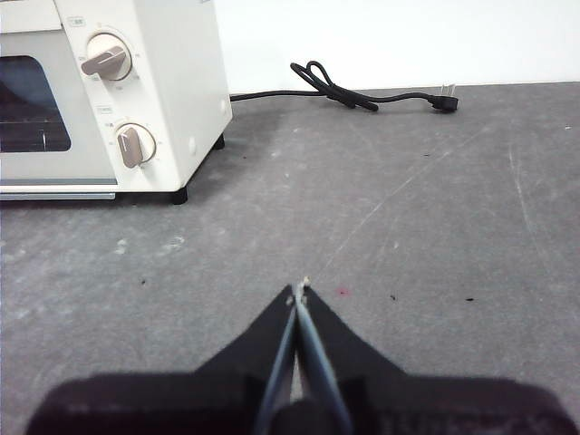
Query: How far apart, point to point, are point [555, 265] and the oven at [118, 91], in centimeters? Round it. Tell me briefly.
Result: About 37 centimetres.
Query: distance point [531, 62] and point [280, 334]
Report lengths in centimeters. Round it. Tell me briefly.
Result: Around 74 centimetres.
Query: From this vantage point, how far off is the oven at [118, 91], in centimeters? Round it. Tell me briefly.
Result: It's 34 centimetres away.
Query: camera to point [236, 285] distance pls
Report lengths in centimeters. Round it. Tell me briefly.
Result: It's 32 centimetres away.
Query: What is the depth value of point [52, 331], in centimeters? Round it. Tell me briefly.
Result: About 29 centimetres.
